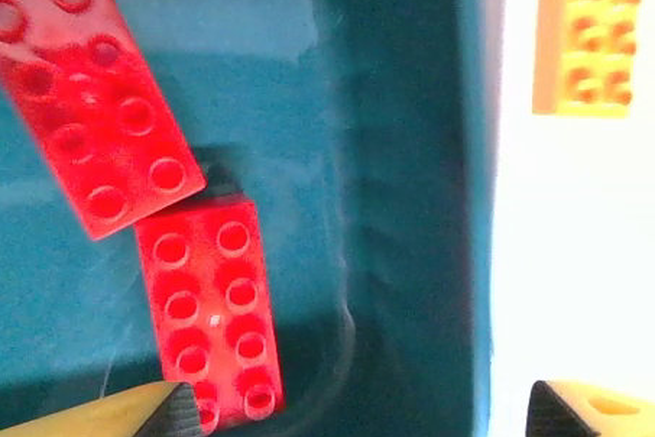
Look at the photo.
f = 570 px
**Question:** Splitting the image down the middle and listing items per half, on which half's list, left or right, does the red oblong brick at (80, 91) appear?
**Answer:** Left.

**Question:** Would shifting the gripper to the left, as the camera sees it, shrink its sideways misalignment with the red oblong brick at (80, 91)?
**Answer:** Yes.

